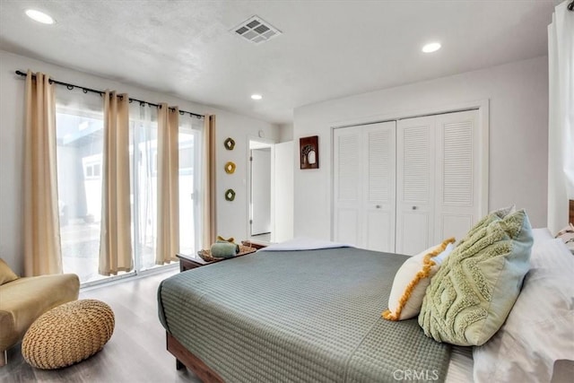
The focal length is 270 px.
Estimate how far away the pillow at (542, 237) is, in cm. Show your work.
Opposite edges: (534, 242), (553, 236)
Real span: about 11.3 cm
Span in the image = sqrt((553 - 534)^2 + (242 - 236)^2) = 20 px
Distance = focal length * real span / span in the image = 270 * 11.3 / 20 = 152.6 cm
